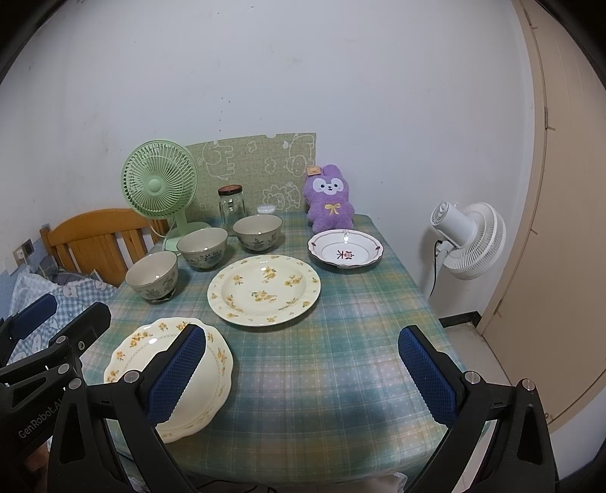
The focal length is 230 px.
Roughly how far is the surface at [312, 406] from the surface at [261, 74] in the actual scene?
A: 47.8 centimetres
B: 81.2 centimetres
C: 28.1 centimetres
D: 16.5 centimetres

B: 81.2 centimetres

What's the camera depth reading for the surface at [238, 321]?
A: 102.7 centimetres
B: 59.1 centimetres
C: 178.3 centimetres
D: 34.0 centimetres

D: 34.0 centimetres

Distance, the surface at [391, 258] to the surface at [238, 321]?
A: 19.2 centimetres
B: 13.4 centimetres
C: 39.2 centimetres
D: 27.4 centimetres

C: 39.2 centimetres

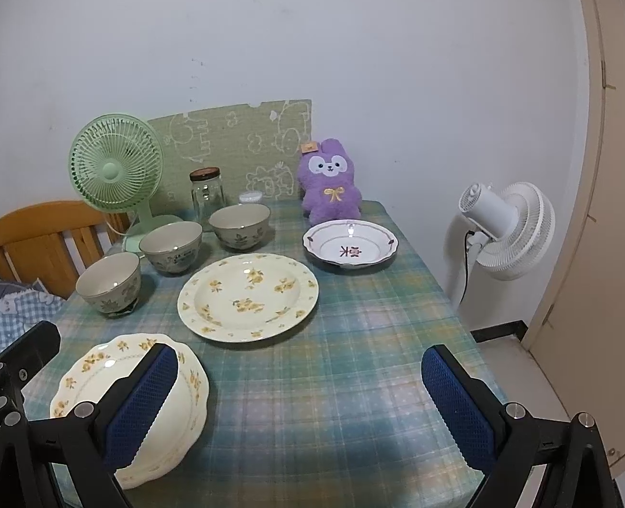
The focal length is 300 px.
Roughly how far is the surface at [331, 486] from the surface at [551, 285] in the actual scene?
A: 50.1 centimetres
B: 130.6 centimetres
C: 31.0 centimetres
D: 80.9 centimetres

B: 130.6 centimetres

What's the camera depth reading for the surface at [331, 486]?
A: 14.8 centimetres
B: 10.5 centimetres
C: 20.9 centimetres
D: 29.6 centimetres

C: 20.9 centimetres

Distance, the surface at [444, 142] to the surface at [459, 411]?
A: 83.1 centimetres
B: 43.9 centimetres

A: 83.1 centimetres

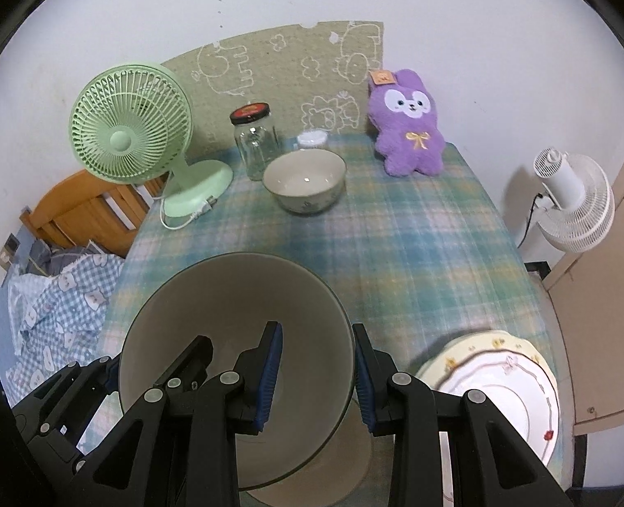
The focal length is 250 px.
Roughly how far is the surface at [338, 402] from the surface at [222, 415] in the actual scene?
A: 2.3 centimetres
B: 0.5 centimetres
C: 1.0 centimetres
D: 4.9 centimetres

D: 4.9 centimetres

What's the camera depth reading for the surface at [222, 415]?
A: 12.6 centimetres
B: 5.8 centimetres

B: 5.8 centimetres

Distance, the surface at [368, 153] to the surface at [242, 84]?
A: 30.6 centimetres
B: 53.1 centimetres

A: 30.6 centimetres

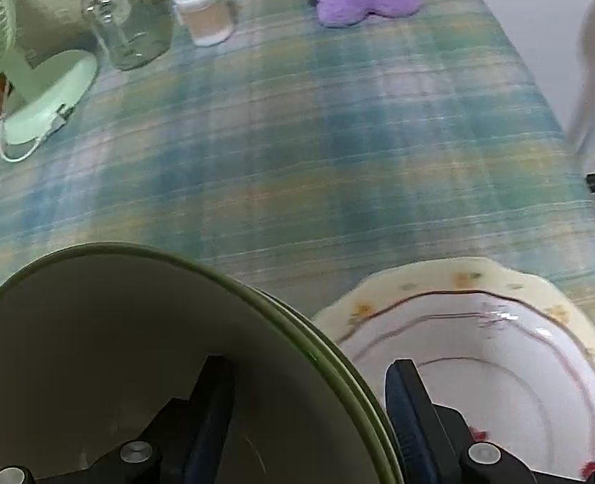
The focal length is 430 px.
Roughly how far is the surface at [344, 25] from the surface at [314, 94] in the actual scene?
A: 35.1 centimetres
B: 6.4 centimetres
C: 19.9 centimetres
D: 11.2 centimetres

D: 11.2 centimetres

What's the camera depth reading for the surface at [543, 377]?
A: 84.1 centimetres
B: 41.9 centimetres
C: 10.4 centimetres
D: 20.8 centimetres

D: 20.8 centimetres

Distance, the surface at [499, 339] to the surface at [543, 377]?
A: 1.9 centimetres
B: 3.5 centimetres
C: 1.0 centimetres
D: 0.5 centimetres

B: 3.5 centimetres

